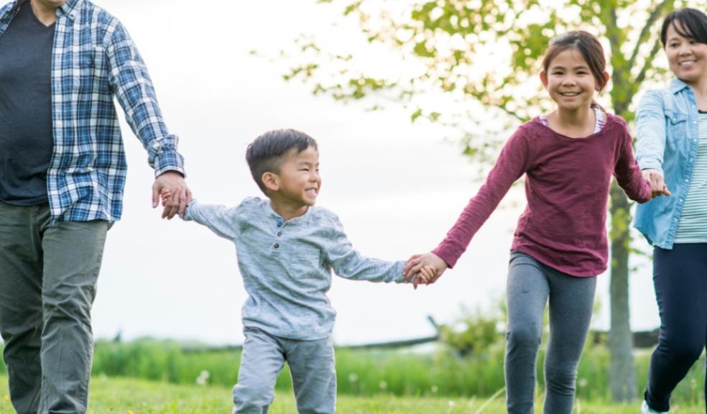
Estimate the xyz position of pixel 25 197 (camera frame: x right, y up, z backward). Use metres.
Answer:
(-1.60, 0.05, -4.55)

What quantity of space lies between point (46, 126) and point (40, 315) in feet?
3.27

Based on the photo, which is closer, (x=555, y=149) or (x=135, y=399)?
(x=555, y=149)

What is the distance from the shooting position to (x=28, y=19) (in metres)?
4.74

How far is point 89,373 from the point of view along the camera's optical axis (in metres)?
4.51

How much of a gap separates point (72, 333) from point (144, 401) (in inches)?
120

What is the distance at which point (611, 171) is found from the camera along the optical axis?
4656 mm

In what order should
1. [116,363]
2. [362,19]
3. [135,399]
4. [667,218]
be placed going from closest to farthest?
[667,218] → [135,399] → [362,19] → [116,363]

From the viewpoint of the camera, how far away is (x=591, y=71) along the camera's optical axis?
4.49 meters

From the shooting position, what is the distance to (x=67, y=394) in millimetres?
4316

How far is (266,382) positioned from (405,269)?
842 millimetres

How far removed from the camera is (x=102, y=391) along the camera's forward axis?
855cm

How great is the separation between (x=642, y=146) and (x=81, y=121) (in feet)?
9.50

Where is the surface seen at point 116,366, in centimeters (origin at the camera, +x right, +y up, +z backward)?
(-286, -192, -1124)

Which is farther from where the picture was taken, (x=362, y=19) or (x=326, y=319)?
(x=362, y=19)

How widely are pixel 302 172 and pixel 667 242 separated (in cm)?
209

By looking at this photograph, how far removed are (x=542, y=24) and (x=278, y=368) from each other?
5.52 meters

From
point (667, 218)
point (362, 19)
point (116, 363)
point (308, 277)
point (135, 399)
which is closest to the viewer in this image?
point (308, 277)

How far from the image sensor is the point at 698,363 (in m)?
11.1

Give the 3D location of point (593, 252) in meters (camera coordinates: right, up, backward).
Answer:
(1.17, -0.22, -4.55)

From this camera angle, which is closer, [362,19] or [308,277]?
[308,277]

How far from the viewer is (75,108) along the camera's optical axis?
4543 mm

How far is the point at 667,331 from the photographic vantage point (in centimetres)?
498
